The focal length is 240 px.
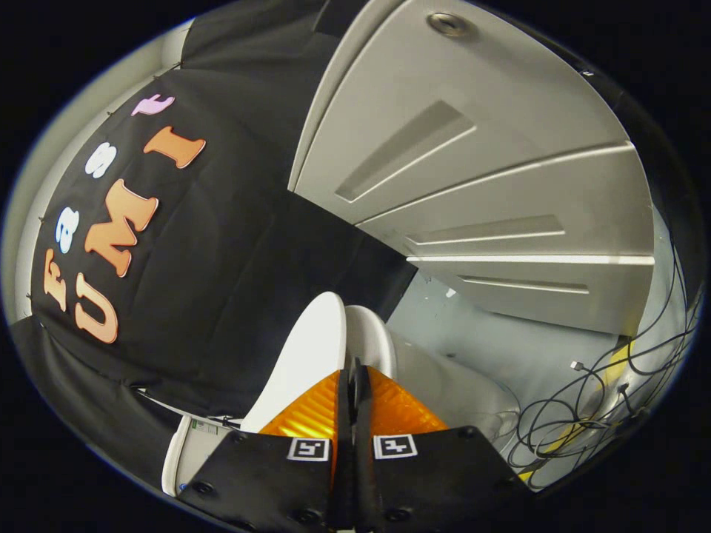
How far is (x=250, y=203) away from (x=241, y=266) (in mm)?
293

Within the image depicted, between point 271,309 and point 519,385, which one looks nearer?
point 519,385

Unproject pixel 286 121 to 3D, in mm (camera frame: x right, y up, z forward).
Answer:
(-303, 746, 843)

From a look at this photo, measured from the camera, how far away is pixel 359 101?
0.12m

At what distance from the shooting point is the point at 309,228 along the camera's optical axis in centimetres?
99.4

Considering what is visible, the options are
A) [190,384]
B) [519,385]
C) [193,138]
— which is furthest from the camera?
[190,384]

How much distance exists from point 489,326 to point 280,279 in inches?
31.92

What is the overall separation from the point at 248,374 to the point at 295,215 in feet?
2.92

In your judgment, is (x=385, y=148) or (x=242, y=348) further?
(x=242, y=348)

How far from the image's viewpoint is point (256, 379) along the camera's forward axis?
0.99 metres

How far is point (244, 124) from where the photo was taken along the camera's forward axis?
2.530 ft

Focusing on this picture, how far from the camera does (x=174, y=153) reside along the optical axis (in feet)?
2.17

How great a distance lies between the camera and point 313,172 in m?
0.27

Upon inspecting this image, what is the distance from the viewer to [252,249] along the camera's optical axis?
2.977 ft

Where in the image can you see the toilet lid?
[305, 363]

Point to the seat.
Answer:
(375, 337)

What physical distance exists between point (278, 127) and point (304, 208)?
17.97 inches

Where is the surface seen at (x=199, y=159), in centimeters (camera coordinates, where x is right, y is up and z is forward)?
(-64.2, 51.4, 73.0)

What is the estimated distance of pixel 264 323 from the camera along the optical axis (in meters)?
0.98
